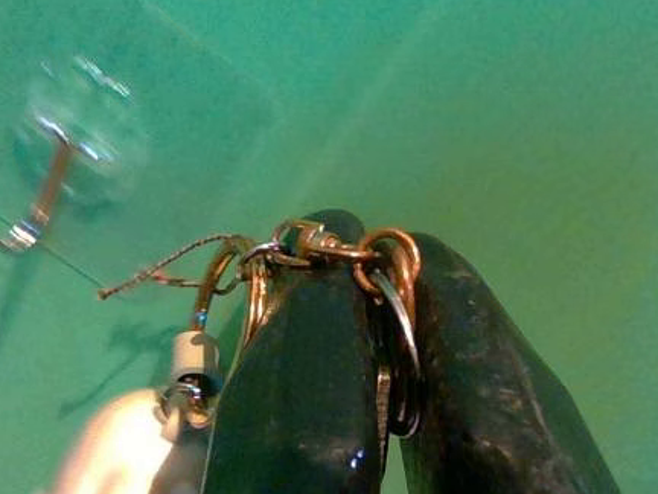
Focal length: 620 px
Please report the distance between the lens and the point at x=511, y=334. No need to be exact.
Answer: 7 cm
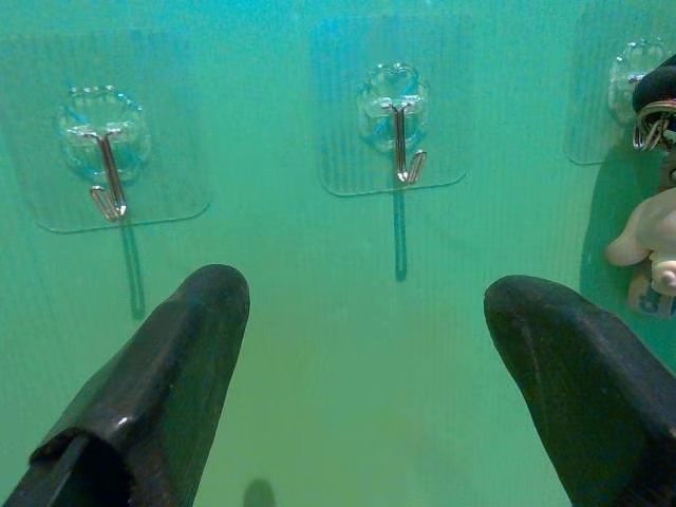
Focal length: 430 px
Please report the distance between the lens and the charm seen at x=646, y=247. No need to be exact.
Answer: 16 cm
